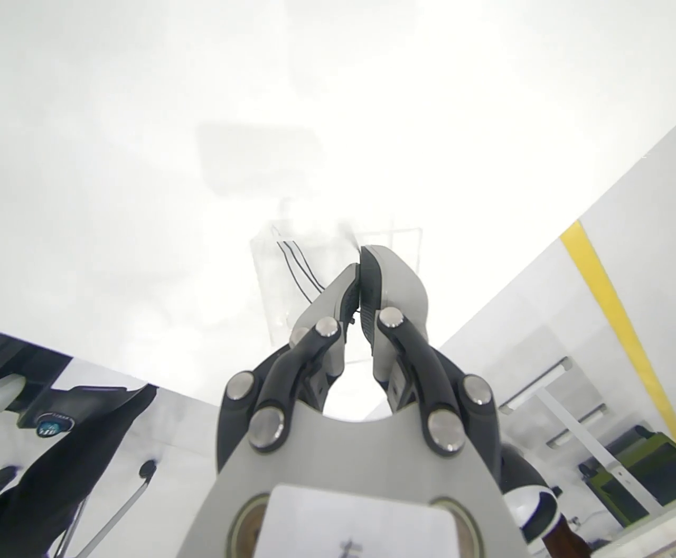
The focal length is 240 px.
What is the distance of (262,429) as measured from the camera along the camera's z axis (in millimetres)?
56

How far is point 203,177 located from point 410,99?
134mm

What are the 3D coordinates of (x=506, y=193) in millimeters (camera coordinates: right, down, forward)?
(112, -52, 179)

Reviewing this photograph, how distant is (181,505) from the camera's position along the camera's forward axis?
4.128 ft

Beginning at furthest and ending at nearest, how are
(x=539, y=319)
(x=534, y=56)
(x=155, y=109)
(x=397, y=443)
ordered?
1. (x=539, y=319)
2. (x=534, y=56)
3. (x=155, y=109)
4. (x=397, y=443)

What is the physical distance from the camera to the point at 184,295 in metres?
0.163

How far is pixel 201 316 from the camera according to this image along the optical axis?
17.1cm

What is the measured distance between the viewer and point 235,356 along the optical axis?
18.9cm

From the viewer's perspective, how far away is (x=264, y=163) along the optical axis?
0.467 ft

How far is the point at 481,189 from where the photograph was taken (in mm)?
174

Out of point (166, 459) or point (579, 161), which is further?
point (166, 459)

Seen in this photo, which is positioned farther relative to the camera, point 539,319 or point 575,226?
point 539,319

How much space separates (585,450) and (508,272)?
250.1 centimetres

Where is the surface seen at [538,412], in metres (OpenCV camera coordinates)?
(1.085, 0.912, 1.422)

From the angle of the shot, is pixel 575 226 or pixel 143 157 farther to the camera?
pixel 575 226

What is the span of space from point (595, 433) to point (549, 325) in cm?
116.9

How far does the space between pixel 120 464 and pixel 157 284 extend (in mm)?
1609

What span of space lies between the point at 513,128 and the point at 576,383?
1.922 metres

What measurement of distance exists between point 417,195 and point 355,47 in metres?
0.091

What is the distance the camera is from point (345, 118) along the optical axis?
0.464ft

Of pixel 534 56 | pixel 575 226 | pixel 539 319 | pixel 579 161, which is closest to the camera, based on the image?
pixel 534 56

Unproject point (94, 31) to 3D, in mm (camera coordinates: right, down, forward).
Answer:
(-124, -108, 109)

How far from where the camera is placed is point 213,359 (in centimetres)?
18.6
